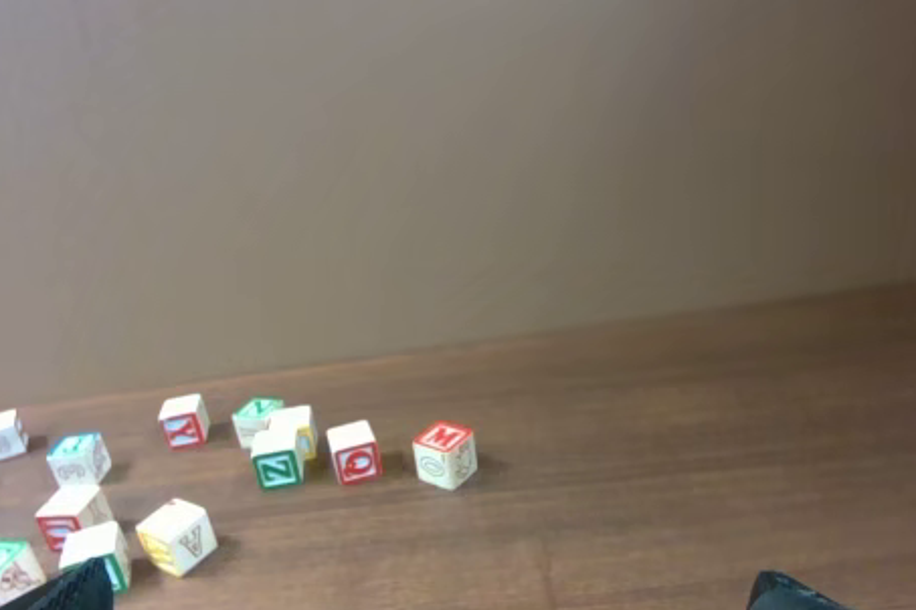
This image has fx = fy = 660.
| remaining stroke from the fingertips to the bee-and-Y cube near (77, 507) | 0.265 metres |
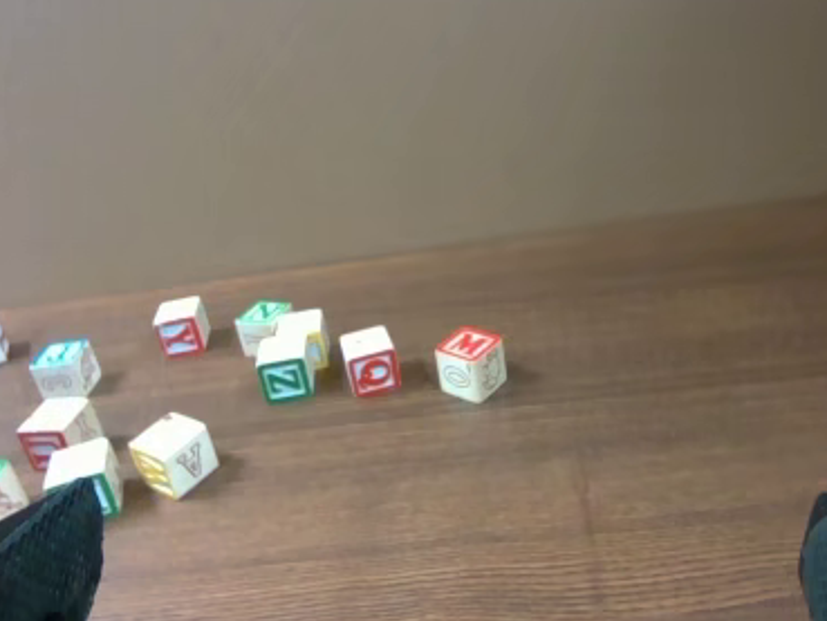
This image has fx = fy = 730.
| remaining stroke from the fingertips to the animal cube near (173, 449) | 0.233 metres |
